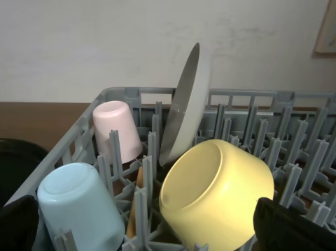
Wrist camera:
Input: How far forward until the jaws are level with the yellow bowl seen at (217, 191), in cm? A rough figure will do.
Output: 7 cm
Input: Is the yellow bowl seen at (217, 191) located at the right of the gripper, in this picture? True or false?
Output: true
